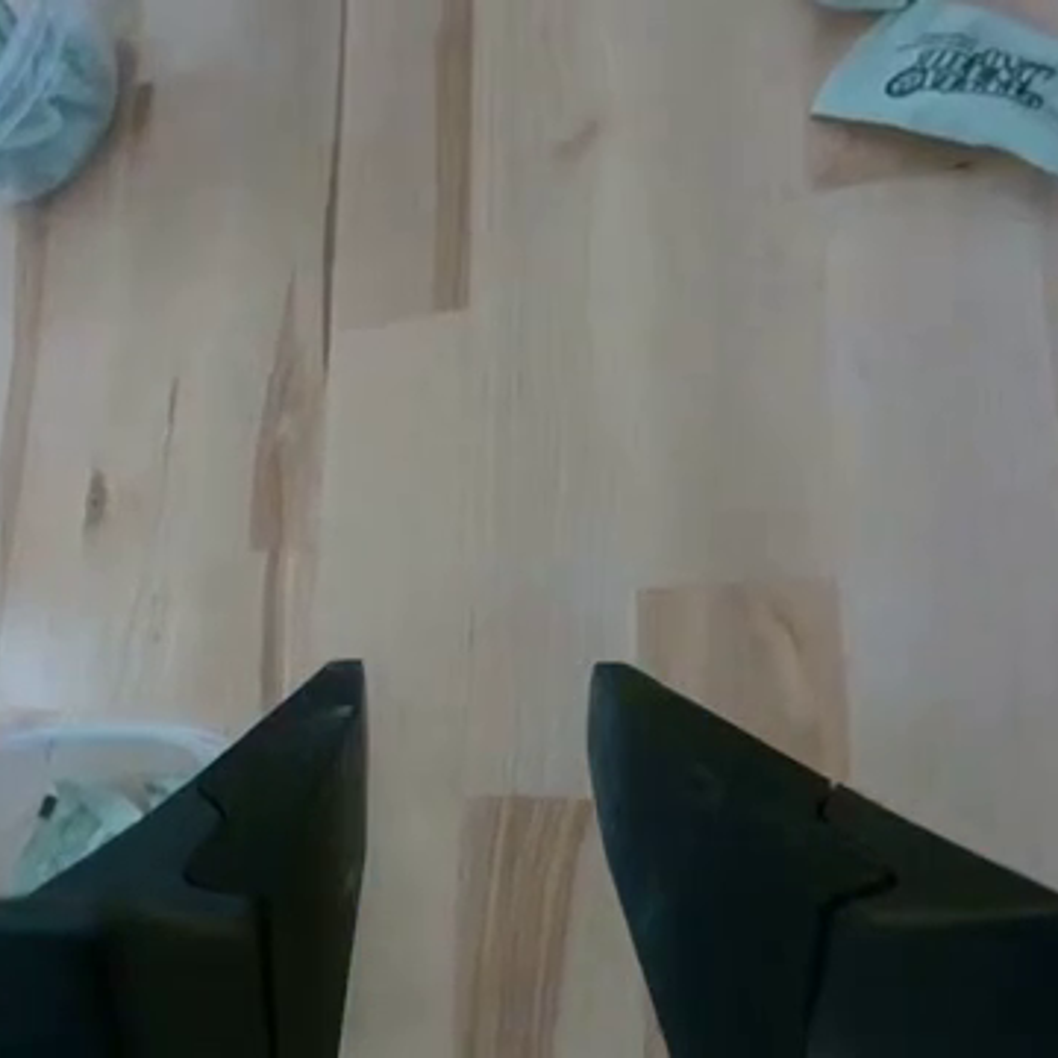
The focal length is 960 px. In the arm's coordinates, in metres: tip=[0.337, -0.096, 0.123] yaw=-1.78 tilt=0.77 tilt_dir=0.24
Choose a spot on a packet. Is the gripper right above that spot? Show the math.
Packet: pixel (956, 74)
Spot straight below the gripper: (645, 779)
Offset right in the picture ≈ 0.084 m
Offset up in the picture ≈ 0.147 m
Picture right, in the arm's axes = (cos(yaw), sin(yaw)) = (cos(-1.78), sin(-1.78)) = (-0.208, -0.978)
Picture up, in the arm's axes = (-sin(yaw), cos(yaw)) = (0.978, -0.208)
Move = offset right × picture right + offset up × picture up = 0.084 × (-0.208, -0.978) + 0.147 × (0.978, -0.208) = (0.126, -0.113) m
New position = tip + move = (0.337, -0.096) + (0.126, -0.113) = (0.463, -0.209) m
Distance to move = √(0.126² + (-0.113)²) = 0.169 m
Lined up (within 0.02 m)? 0.169 ≥ 0.02, so no
